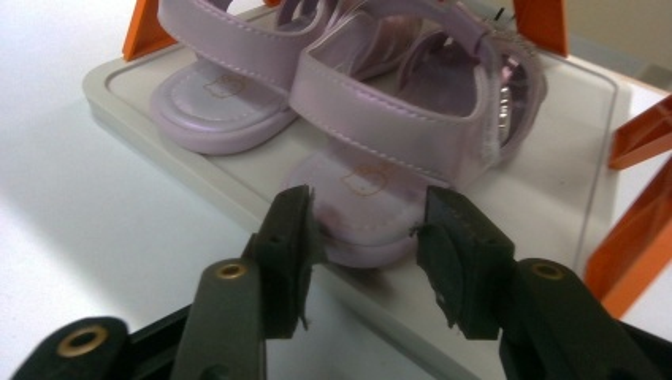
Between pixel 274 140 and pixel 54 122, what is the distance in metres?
0.105

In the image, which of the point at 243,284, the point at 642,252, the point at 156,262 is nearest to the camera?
the point at 243,284

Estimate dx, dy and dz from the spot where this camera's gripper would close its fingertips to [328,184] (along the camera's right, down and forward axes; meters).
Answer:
(-0.011, -0.008, 0.003)

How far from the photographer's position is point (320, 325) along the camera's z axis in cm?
11.7

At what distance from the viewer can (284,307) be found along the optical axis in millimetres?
71

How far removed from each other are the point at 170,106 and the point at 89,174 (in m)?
0.045

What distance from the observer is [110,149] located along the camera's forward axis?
0.507ft

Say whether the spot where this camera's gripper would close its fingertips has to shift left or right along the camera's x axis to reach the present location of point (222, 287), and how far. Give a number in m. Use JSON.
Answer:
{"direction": "left", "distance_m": 0.029}

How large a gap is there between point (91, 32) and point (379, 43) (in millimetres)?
180

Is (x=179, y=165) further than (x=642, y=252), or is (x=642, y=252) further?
(x=179, y=165)

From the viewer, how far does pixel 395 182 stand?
127mm

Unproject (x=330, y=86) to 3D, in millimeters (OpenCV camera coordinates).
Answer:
(-1, -30, 100)

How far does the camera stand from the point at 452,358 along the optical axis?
105mm

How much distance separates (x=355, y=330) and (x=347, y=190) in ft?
0.157

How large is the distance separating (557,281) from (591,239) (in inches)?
4.14

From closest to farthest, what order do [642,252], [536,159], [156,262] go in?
[642,252] < [156,262] < [536,159]

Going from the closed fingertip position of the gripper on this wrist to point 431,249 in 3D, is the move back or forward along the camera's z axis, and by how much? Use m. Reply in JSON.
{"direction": "back", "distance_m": 0.022}

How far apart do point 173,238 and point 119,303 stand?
0.091ft

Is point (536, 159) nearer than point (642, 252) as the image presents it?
No

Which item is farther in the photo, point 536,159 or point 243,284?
point 536,159

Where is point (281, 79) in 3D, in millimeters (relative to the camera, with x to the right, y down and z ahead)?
(-19, -40, 124)

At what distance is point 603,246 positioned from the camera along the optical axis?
129 mm

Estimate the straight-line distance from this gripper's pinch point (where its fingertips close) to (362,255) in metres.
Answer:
0.015

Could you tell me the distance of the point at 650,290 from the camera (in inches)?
5.65

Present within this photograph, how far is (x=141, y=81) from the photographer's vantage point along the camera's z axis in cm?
17.4

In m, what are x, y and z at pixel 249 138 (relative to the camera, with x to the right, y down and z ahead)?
(-0.036, -0.022, 0.145)

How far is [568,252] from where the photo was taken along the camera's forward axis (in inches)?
5.51
